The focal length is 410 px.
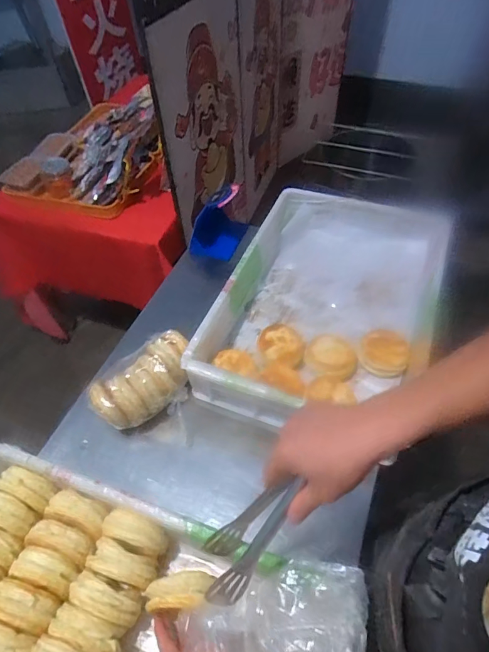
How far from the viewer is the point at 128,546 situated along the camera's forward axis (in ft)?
1.963

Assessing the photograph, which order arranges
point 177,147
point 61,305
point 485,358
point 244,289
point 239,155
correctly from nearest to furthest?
1. point 485,358
2. point 244,289
3. point 177,147
4. point 239,155
5. point 61,305

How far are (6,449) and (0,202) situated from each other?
1221 mm

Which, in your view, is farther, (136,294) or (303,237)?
(136,294)

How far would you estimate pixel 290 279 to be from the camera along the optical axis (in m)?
1.015

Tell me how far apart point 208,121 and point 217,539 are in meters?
1.310

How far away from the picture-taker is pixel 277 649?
42.1 centimetres

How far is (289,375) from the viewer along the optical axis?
813mm

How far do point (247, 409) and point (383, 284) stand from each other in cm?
46.9

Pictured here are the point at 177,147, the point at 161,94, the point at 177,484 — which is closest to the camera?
the point at 177,484

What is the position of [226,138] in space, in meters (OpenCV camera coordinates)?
(-0.066, -0.689, 1.506)

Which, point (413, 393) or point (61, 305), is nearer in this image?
point (413, 393)

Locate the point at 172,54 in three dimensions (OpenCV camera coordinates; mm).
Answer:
(-197, -741, 1116)

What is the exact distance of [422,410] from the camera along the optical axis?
0.389m

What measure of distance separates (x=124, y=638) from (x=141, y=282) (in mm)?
1347

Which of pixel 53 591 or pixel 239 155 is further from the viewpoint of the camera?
pixel 239 155

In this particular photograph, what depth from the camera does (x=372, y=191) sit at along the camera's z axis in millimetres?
2152

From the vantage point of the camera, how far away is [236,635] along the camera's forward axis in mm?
479

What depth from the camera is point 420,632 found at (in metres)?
0.412

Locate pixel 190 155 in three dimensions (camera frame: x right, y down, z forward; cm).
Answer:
(-17.4, -55.4, 132.8)

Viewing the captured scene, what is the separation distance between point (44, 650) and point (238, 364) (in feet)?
1.669

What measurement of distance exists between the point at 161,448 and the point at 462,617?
575 millimetres

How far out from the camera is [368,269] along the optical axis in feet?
3.297
